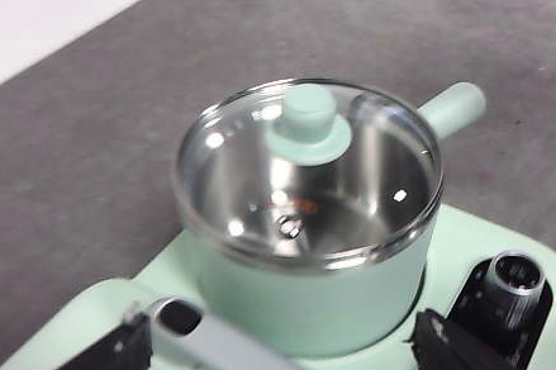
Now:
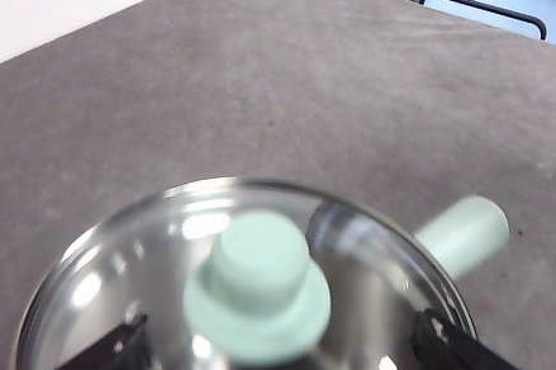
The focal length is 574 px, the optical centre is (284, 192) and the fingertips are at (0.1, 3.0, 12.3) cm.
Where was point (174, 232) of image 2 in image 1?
[257, 116]
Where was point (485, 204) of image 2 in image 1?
[469, 88]
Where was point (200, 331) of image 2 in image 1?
[276, 154]
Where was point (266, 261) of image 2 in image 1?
[312, 107]
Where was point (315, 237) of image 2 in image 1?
[345, 110]
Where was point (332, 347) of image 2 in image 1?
[353, 189]
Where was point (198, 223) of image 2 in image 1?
[271, 111]
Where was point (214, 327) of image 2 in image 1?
[284, 150]
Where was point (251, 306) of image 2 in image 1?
[305, 134]
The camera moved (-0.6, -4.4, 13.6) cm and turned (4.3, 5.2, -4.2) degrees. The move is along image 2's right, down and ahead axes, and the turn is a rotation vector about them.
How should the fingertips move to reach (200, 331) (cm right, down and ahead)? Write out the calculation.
Same point in image 1: (276, 154)
Lens distortion: small
Corrected for the turn = (276, 154) rotated by (-4.3, -5.2, 4.2) degrees = (225, 195)
Shift in y = 195 - 331 = -136 px
Pixels from centre = 195 - 192 = 3 px
Depth = (focal length * move down - pixels from centre * move ahead) / shift = (574 * (-4.4) - 3 * 13.6) / (-136) = (-2525.6 - 40.8) / (-136) = -2566.4 / (-136) = 18.9 cm
Right of the camera = (x - centre x) * depth / focal length = (200 - 284) * 18.9 / 574 = -2.8 cm
Down from the camera = (y - centre y) * depth / focal length = (331 - 192) * 18.9 / 574 = 4.6 cm
From the fingertips = (right, down, depth) - fingertips = (-2.8, 4.6, 18.9) - (0.1, 3.0, 12.3) = (-2.9, 1.6, 6.6) cm
Would the fingertips close on that exact spot? no
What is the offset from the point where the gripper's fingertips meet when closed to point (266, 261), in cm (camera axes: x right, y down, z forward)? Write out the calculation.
Same point in image 1: (312, 107)
Lens distortion: small
Corrected for the turn = (312, 107) rotated by (-4.3, -5.2, 4.2) degrees = (264, 151)
Shift in y = 151 - 261 = -110 px
Pixels from centre = 151 - 192 = -41 px
Depth = (focal length * move down - pixels from centre * move ahead) / shift = (574 * (-4.4) - (-41) * 13.6) / (-110) = (-2525.6 - (-557.6)) / (-110) = -1968 / (-110) = 17.9 cm
Right of the camera = (x - centre x) * depth / focal length = (266 - 284) * 17.9 / 574 = -0.6 cm
Down from the camera = (y - centre y) * depth / focal length = (261 - 192) * 17.9 / 574 = 2.2 cm
From the fingertips = (right, down, depth) - fingertips = (-0.6, 2.2, 17.9) - (0.1, 3.0, 12.3) = (-0.7, -0.8, 5.6) cm
Would the fingertips close on that exact spot? no
